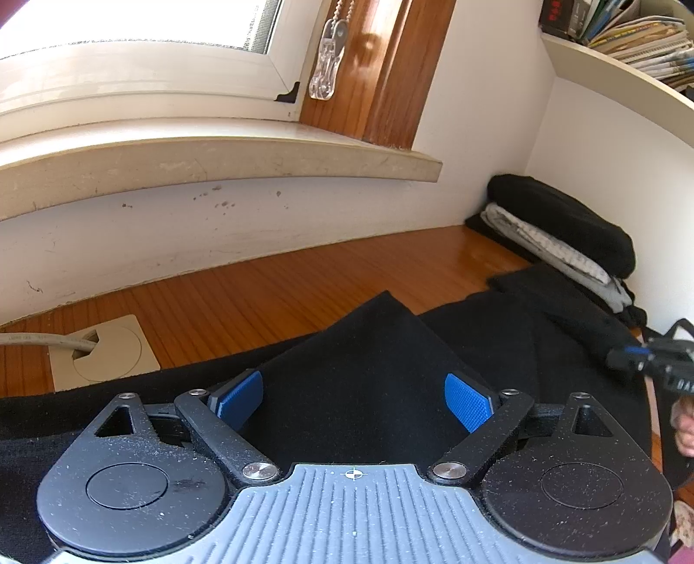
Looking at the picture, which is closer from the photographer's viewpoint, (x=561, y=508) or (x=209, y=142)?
(x=561, y=508)

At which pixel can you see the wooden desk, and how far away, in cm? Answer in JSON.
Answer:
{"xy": [304, 295], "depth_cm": 26.1}

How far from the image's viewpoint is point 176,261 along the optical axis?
0.226 meters

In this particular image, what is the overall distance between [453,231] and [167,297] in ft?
1.524

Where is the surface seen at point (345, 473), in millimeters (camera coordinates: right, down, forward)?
(-2, 35, 57)

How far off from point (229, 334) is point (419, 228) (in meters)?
0.363

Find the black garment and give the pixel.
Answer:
(369,382)

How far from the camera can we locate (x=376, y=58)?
255 millimetres

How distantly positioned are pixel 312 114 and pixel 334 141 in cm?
10.9

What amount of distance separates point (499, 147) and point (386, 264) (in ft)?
1.343

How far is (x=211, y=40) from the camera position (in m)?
0.227

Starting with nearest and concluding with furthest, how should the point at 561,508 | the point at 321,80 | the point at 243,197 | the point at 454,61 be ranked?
the point at 561,508 < the point at 243,197 < the point at 321,80 < the point at 454,61

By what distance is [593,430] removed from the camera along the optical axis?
0.067 meters

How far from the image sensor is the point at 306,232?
1.052 feet

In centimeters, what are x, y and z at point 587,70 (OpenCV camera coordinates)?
(51.4, -49.2, 45.7)

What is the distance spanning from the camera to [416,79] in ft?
0.923

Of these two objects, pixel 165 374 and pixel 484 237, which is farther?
pixel 484 237

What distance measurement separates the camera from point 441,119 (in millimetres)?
380

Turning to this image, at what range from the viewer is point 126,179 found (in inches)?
5.35
